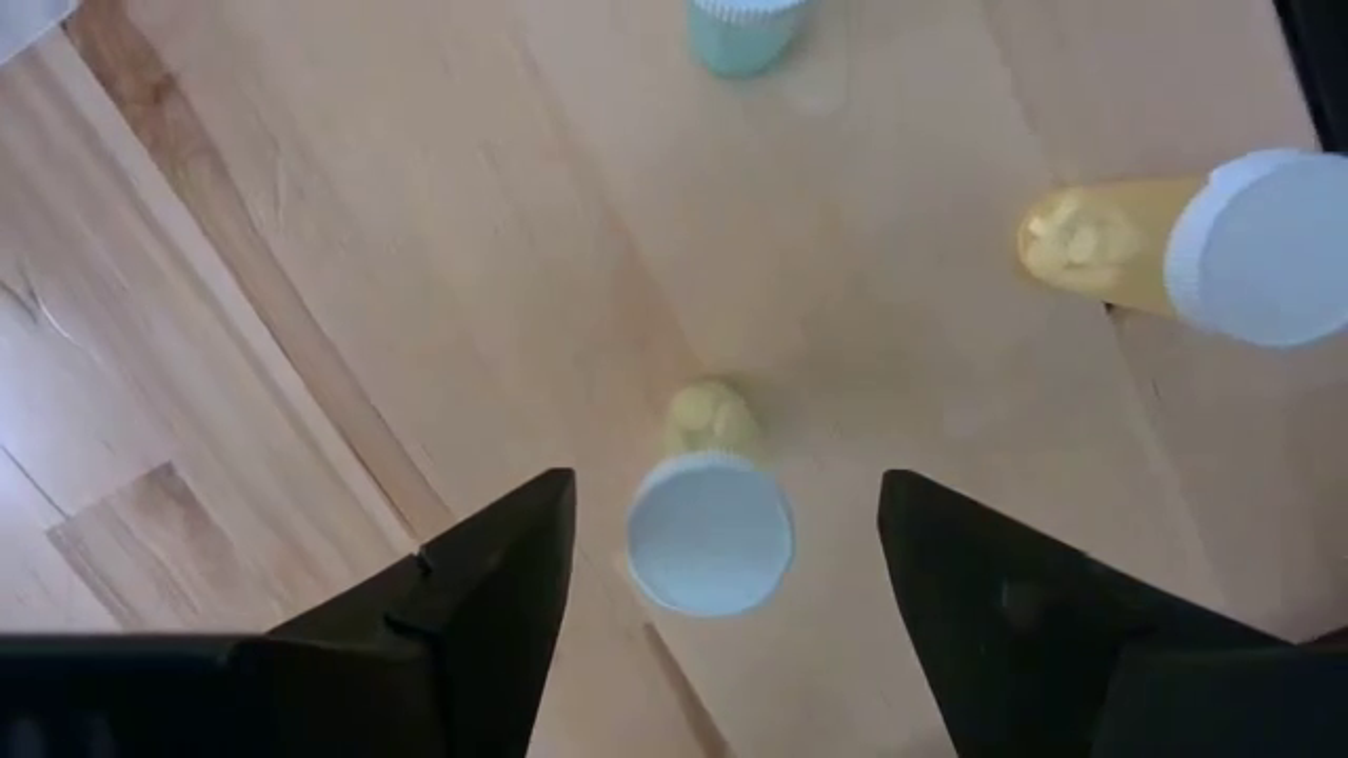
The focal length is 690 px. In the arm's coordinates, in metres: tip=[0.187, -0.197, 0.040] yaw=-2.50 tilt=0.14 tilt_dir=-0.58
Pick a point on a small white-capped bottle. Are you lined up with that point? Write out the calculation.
Small white-capped bottle: at (708, 525)
Spot straight below the gripper: (741, 503)
Gap right in the picture ~ -0.005 m
Gap up in the picture ~ -0.001 m
Picture right, in the arm's axes = (cos(yaw), sin(yaw)) = (cos(-2.50), sin(-2.50)) = (-0.801, -0.598)
Picture up, in the arm's axes = (-sin(yaw), cos(yaw)) = (0.598, -0.801)
Move = gap right * picture right + gap up * picture up = -0.005 * (-0.801, -0.598) + (-0.001) * (0.598, -0.801) = (0.003, 0.004) m
Target = tip + move = (0.187, -0.197) + (0.003, 0.004) = (0.190, -0.193) m
Distance to move = sqrt(0.003**2 + 0.004**2) = 0.005 m
Lined up (within 0.02 m)? 0.005 < 0.02, so yes
